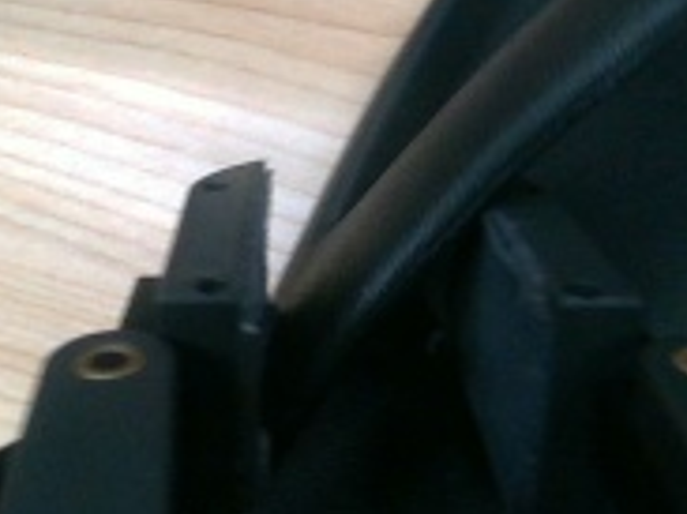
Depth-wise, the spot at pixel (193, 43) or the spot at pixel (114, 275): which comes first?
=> The spot at pixel (114, 275)
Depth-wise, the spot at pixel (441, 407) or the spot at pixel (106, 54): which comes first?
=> The spot at pixel (441, 407)
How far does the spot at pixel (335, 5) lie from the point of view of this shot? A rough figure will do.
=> 176 mm
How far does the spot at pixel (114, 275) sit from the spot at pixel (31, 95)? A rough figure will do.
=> 50 mm
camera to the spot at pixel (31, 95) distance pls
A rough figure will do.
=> 172 mm
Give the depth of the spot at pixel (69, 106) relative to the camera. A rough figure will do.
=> 170 mm
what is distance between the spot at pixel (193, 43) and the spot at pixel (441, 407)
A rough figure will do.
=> 102 mm
